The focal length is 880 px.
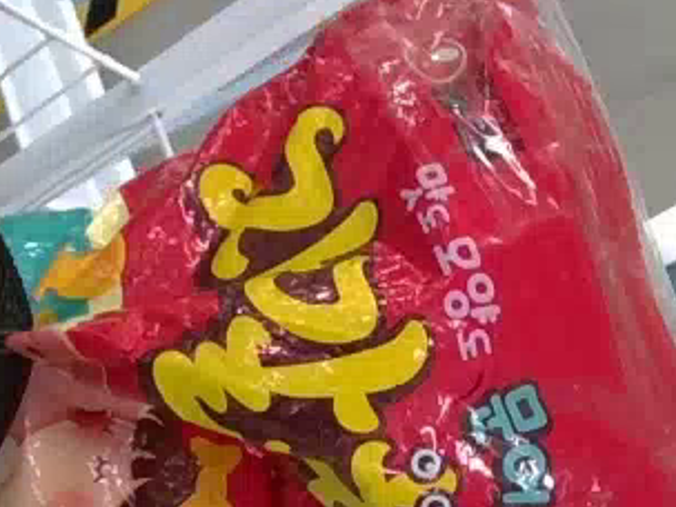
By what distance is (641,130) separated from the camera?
1418 millimetres

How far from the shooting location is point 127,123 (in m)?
0.306

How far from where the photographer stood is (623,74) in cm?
126.9

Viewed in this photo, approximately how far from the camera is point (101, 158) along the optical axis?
1.027ft

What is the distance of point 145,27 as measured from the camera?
5.469 feet

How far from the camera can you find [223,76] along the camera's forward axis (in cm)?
30.6

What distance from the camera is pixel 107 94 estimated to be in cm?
30.8

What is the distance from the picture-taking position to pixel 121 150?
1.018 feet

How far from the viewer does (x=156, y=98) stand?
304 millimetres
